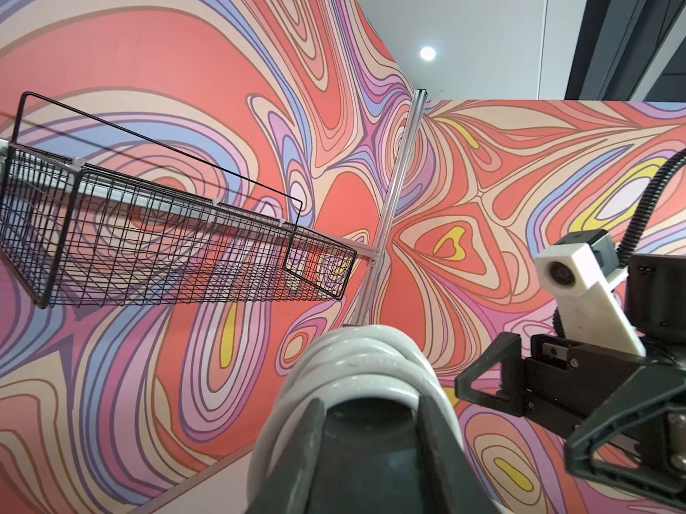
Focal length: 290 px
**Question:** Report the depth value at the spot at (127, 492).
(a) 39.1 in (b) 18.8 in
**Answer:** (b) 18.8 in

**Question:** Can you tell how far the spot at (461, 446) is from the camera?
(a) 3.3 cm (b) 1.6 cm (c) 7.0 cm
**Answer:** (c) 7.0 cm

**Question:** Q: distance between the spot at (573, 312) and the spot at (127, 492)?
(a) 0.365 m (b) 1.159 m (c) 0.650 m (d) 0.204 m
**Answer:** (c) 0.650 m

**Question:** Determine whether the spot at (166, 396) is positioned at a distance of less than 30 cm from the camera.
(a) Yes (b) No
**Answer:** (b) No

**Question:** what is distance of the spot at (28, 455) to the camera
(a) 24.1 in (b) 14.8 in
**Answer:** (b) 14.8 in

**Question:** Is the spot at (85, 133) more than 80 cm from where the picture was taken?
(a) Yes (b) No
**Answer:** (b) No

